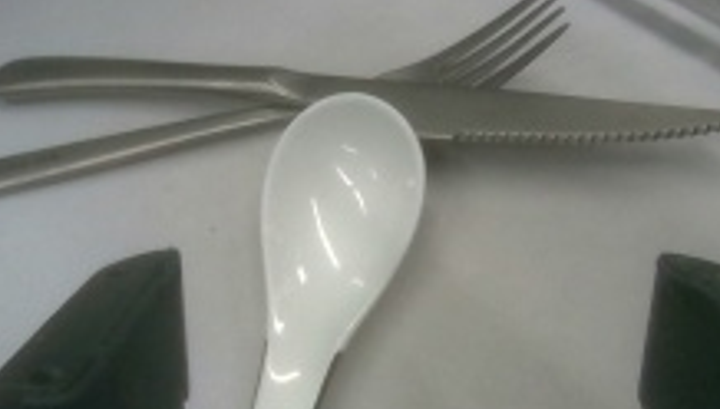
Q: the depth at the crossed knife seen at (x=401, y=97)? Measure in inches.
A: About 8 in.
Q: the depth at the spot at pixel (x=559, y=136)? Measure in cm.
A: 18 cm from the camera.
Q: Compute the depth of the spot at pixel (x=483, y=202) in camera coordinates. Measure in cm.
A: It's roughly 19 cm from the lens.
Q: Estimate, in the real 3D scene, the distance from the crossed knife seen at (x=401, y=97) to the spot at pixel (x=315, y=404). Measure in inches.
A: Close to 3 in.
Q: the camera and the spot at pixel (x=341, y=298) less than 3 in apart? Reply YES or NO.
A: NO
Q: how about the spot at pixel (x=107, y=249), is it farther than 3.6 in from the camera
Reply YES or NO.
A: YES
